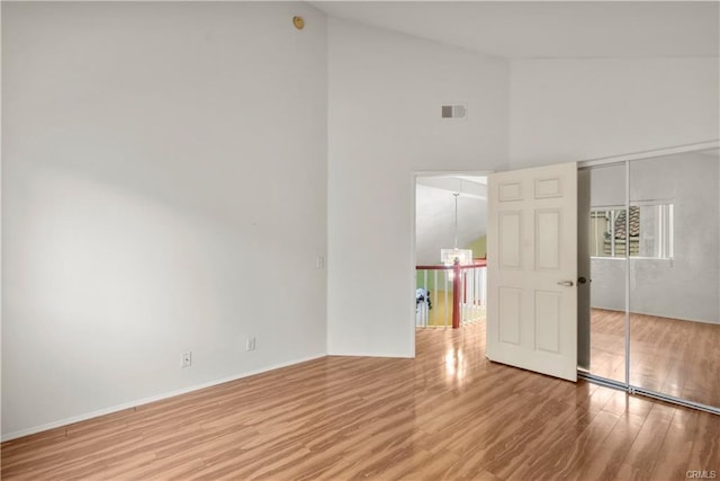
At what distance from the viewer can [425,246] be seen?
35.2 ft

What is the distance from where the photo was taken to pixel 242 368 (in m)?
3.54

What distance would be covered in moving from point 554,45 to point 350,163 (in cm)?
230

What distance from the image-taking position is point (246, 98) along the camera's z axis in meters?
3.55

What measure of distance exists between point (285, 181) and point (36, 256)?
2118mm

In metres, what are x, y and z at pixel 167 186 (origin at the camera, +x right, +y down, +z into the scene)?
(-1.64, -0.46, 3.06)

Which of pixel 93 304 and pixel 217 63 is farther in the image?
pixel 217 63

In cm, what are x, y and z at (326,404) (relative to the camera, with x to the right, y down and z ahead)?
(-27, 135, 294)

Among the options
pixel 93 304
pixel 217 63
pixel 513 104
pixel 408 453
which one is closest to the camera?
pixel 408 453

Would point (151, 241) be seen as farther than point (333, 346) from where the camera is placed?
No

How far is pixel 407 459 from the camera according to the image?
2.19 m

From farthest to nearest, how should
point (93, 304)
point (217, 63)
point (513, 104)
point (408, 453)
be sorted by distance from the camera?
point (513, 104) > point (217, 63) > point (93, 304) > point (408, 453)

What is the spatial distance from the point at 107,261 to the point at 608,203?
436 cm

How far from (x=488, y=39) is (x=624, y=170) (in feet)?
5.89

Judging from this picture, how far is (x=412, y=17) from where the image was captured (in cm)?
358

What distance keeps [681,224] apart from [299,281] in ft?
11.6

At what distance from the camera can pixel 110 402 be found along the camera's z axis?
9.24 feet

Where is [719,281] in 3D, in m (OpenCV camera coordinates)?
(2.83, 0.32, 2.82)

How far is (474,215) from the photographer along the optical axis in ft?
32.9

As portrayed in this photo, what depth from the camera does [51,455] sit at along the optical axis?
89.4 inches

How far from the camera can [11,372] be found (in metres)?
2.42

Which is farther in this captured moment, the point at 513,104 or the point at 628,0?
the point at 513,104

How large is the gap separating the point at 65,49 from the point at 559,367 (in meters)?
4.90
